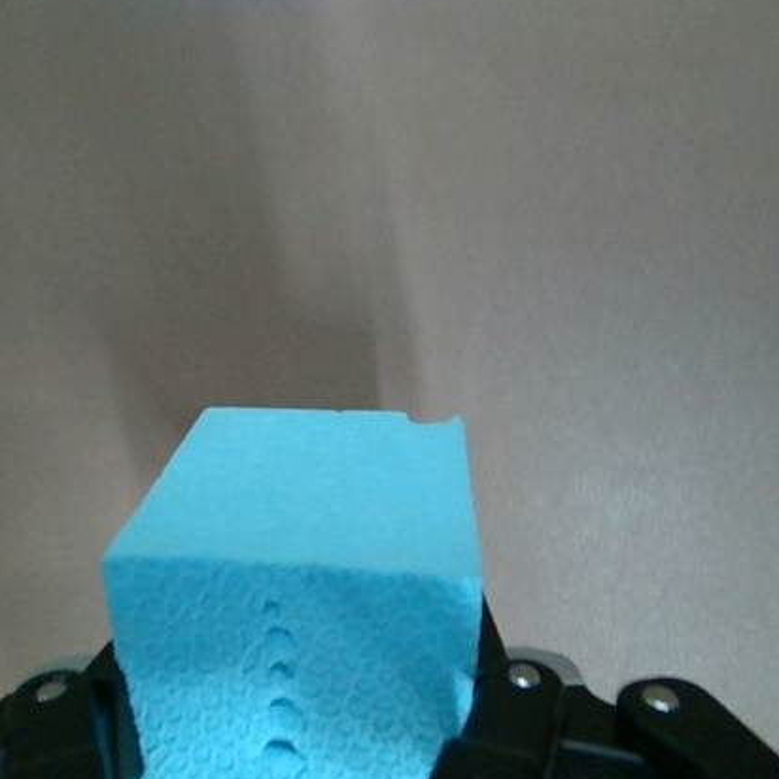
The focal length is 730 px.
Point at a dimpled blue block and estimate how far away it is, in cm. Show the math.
Pixel: (295, 585)
Endpoints: (108, 598), (481, 598)
Apparent size = 481 - 108 = 373 px
Real size ~ 5.7 cm
Depth = focal length * real size / apparent size = 730 * 5.7 / 373 = 11.2 cm
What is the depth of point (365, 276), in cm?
22.1
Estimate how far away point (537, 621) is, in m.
0.228
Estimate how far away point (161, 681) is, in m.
0.114
